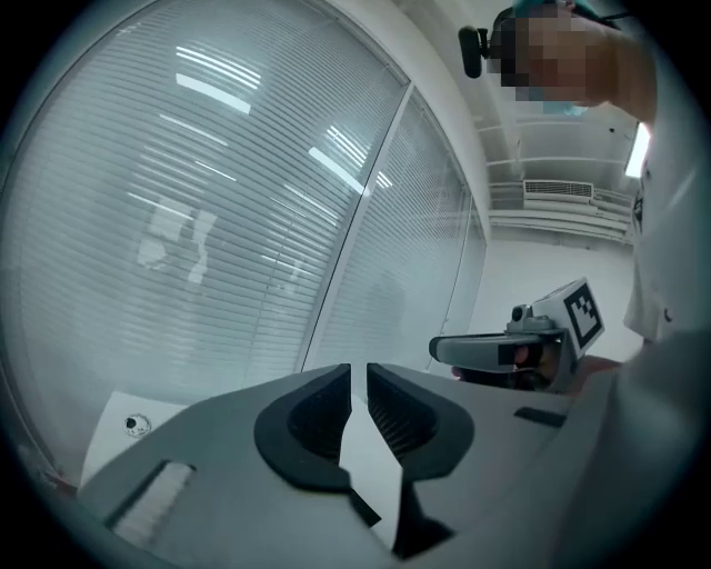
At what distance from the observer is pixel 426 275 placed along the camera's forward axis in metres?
0.901

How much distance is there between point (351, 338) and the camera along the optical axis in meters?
0.618

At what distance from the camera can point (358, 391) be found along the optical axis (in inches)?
27.66

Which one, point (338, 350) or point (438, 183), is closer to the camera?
point (338, 350)

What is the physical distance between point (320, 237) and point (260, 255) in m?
0.177

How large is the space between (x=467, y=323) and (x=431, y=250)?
144.2 cm

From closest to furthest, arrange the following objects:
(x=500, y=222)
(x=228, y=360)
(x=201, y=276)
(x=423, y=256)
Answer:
(x=201, y=276) < (x=228, y=360) < (x=423, y=256) < (x=500, y=222)

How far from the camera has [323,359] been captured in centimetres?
54.9

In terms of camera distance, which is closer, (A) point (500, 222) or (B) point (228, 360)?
(B) point (228, 360)

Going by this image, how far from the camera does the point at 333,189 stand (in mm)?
471

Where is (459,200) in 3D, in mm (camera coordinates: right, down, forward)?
(810, -659, 1124)

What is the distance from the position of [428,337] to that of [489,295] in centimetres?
150.0

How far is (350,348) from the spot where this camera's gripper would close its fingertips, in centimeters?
55.2

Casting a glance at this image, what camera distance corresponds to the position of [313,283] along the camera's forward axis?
490 mm

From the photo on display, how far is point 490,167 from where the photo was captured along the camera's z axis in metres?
1.711

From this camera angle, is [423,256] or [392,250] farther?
[423,256]

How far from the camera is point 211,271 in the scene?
0.309 metres

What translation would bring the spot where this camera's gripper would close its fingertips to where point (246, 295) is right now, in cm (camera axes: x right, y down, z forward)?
(-28.0, -2.6, 26.0)

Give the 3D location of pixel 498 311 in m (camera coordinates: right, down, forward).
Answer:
(1.806, 0.356, 1.754)

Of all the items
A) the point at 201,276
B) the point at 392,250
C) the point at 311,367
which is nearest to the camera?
the point at 201,276

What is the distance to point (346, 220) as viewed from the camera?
1.693 feet

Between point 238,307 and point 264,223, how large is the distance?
0.216m

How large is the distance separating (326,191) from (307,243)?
16.8cm

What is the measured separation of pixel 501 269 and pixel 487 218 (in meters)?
0.712

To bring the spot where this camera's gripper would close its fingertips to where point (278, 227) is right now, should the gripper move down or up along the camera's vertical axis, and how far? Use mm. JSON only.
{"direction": "up", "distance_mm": 198}

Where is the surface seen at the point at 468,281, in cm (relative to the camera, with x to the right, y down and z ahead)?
(111.7, -2.2, 150.0)

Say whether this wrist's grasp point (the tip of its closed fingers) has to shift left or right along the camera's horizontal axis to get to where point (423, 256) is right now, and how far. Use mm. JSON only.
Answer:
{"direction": "right", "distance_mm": 351}
